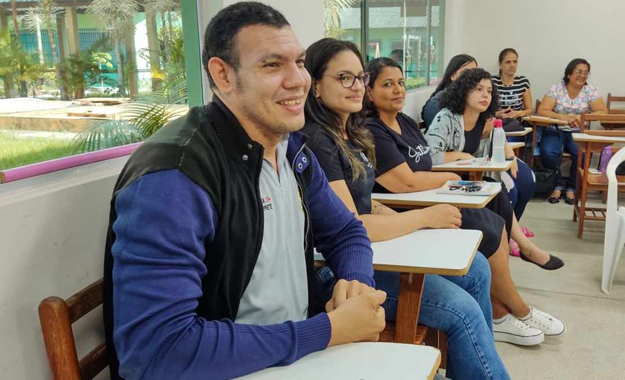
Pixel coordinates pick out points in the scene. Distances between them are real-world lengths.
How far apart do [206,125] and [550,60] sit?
599 cm

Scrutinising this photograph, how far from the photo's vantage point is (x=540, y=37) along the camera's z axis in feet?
20.2

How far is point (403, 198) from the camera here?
2174 millimetres

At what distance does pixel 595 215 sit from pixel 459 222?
304cm

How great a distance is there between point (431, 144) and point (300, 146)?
204 centimetres

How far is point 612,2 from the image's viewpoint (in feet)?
19.2

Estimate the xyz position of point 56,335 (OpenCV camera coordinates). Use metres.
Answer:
(-0.43, 0.24, 0.92)

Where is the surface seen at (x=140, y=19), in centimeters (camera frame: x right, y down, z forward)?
(-54, -54, 173)

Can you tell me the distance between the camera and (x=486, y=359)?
1467mm

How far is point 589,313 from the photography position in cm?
261

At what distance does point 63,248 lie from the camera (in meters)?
1.16

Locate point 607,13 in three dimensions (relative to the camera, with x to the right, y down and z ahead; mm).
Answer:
(3173, -1903, 5879)

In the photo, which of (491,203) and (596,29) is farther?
(596,29)

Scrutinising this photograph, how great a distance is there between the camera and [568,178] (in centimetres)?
520

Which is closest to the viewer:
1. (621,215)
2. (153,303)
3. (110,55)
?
(153,303)

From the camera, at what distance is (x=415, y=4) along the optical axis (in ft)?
17.7

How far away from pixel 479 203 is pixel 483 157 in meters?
1.35

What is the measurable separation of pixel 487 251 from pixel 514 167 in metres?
1.38

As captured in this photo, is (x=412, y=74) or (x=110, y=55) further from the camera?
(x=412, y=74)

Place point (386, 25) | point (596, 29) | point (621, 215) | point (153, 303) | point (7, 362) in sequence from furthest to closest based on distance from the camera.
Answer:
point (596, 29), point (386, 25), point (621, 215), point (7, 362), point (153, 303)

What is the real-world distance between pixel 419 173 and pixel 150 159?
163 cm

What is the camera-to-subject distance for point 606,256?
2854 mm

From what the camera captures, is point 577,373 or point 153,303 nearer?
point 153,303
